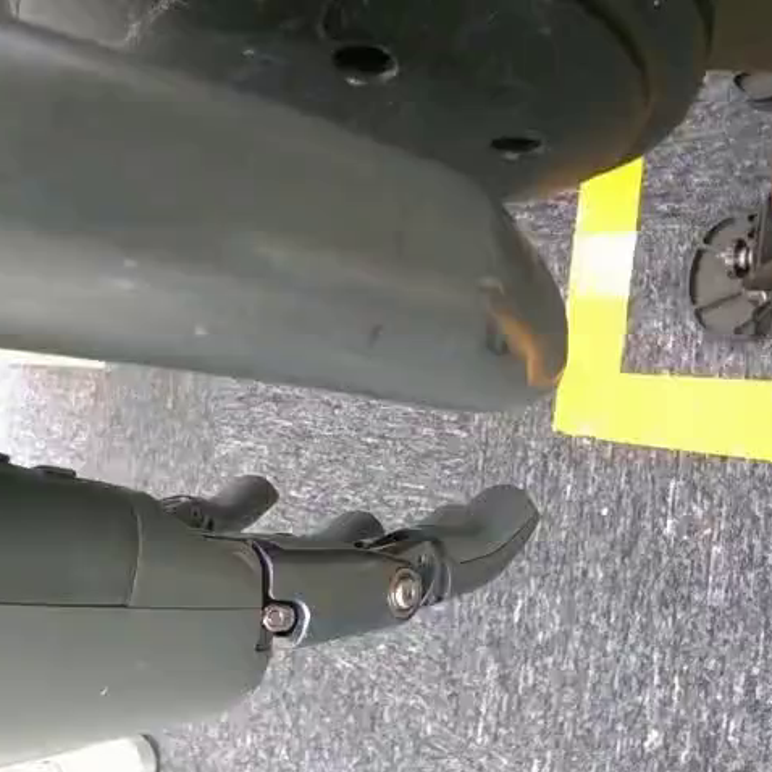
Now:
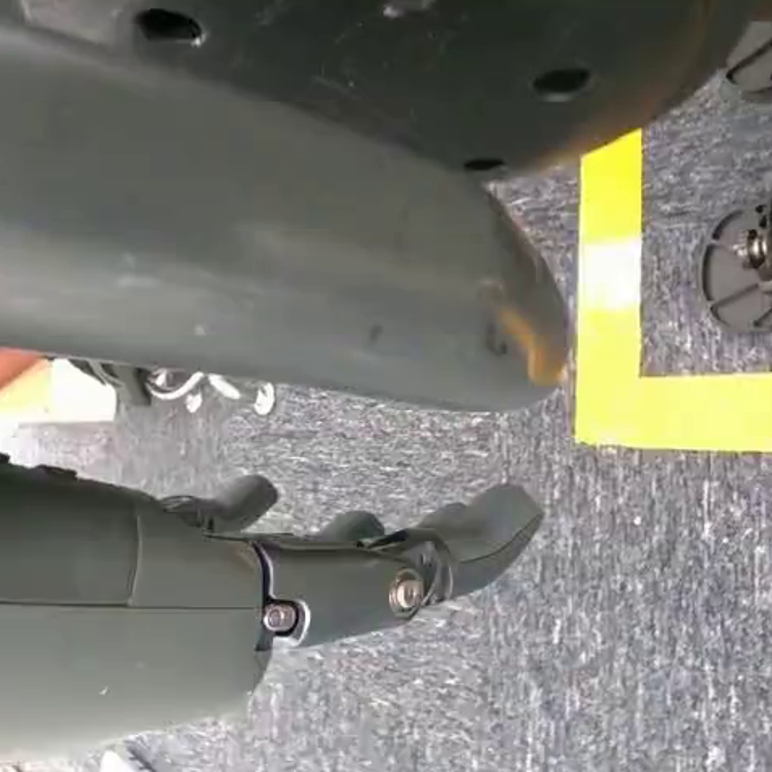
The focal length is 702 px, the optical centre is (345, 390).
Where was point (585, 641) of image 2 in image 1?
[543, 622]
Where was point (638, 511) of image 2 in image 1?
[606, 502]
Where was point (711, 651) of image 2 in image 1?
[661, 641]
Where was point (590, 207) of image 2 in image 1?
[588, 200]
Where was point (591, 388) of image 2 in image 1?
[574, 379]
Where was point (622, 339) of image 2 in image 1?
[609, 334]
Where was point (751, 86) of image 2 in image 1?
[756, 94]
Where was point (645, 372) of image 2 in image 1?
[626, 368]
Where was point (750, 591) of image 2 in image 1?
[703, 588]
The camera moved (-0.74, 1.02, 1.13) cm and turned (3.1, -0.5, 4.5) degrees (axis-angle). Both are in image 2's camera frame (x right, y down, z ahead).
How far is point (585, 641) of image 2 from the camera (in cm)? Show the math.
Match in image 1: (543, 622)
Lens distortion: small
With the camera's turn undone = (543, 622) rotated by (-3.1, 0.5, -4.5) degrees = (573, 649)
Disparity in x = 573 - 585 = -12 px
Pixels from centre = 573 - 345 = 228 px
Depth = (focal length × move right - pixels from centre × move ahead) / disparity = (702 × (-0.74) - 228 × 1.13) / (-12) = (-519.48 - 257.64) / (-12) = -777.12 / (-12) = 64.8 cm
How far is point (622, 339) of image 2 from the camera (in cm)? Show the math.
Match in image 1: (609, 334)
Lens distortion: small
With the camera's turn undone = (609, 334) rotated by (-3.1, 0.5, -4.5) degrees = (611, 351)
Disparity in y = 351 - 339 = 12 px
Pixels from centre = 351 - 390 = -39 px
Depth = (focal length × move down - pixels from centre × move ahead) / disparity = (702 × 1.02 - (-39) × 1.13) / 12 = (716.04 - (-44.07)) / 12 = 760.11 / 12 = 63.3 cm
